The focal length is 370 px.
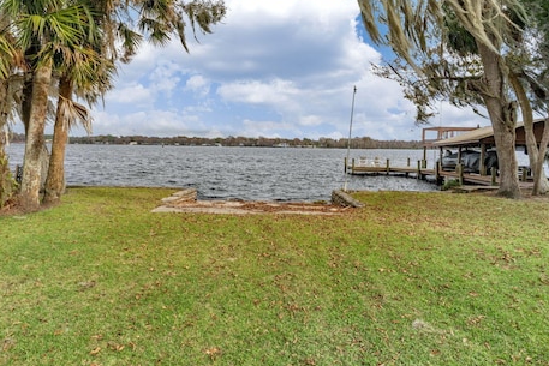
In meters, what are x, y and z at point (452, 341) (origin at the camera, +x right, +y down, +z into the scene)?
(1.65, 1.47, 3.57)

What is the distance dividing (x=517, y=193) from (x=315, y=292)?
11.1 metres

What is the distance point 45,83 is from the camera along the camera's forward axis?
827 cm

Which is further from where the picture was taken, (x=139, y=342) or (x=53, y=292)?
(x=53, y=292)

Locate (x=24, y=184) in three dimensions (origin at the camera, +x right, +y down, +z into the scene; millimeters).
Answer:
(-5854, 24, 8500)

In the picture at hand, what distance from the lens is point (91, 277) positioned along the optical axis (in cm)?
475

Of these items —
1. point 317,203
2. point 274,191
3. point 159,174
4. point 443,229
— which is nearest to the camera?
point 443,229

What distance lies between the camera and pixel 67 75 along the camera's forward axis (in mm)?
8474

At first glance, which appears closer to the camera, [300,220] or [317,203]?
[300,220]

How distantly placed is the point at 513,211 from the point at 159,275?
9.40 m

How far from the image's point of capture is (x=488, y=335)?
3693mm

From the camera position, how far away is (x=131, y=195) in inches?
472

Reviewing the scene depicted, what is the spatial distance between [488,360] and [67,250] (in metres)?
5.66

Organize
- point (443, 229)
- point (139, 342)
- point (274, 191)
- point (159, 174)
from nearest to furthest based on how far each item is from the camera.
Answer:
1. point (139, 342)
2. point (443, 229)
3. point (274, 191)
4. point (159, 174)

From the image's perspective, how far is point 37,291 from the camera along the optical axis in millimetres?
4332

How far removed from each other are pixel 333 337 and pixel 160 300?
6.36 feet

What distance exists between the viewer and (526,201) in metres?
12.0

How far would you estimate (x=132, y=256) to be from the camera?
5.59 metres

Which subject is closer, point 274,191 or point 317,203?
point 317,203

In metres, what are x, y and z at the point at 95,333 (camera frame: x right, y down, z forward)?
(-1.70, 1.42, 3.52)

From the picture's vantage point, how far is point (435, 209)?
1027 centimetres

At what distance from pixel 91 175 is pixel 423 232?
2564cm

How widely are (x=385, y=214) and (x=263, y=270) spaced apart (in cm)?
524
